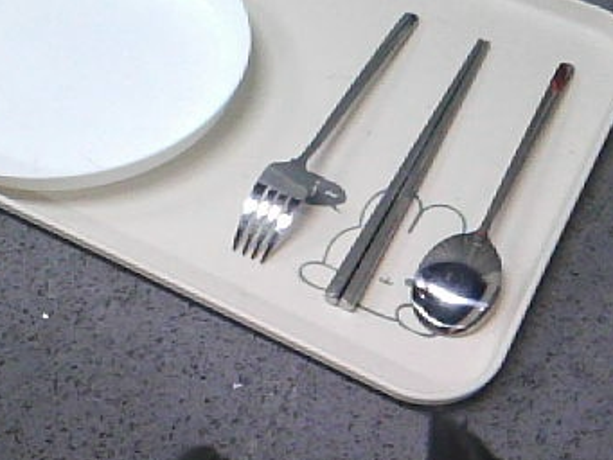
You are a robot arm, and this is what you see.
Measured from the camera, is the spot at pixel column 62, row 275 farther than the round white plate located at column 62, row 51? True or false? false
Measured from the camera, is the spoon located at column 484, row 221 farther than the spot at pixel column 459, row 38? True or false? false
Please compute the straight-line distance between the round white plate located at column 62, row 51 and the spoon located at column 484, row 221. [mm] 234
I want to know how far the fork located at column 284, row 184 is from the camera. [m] 0.413
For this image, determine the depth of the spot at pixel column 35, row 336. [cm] 37.1
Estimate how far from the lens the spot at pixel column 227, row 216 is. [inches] 16.1
